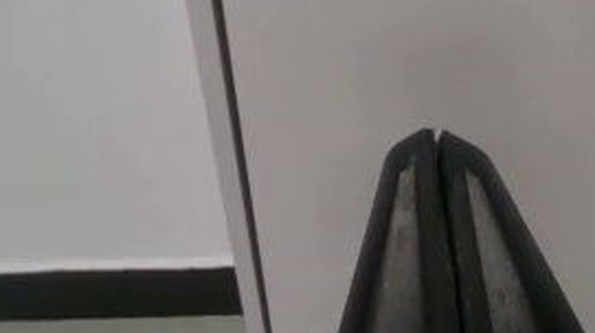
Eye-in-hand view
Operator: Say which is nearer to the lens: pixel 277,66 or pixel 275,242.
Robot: Pixel 277,66 is nearer the lens.
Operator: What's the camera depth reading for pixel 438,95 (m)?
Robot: I'd estimate 0.263 m.
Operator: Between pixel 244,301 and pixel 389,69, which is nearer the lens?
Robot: Pixel 389,69 sits closer.
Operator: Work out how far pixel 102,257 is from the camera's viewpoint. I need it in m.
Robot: About 0.681 m from the camera.
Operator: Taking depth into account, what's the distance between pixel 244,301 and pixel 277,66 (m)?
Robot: My estimate is 0.124 m.
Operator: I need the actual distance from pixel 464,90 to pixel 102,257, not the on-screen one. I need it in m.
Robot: They're about 0.495 m apart.
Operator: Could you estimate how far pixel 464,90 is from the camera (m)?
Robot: About 0.262 m from the camera.
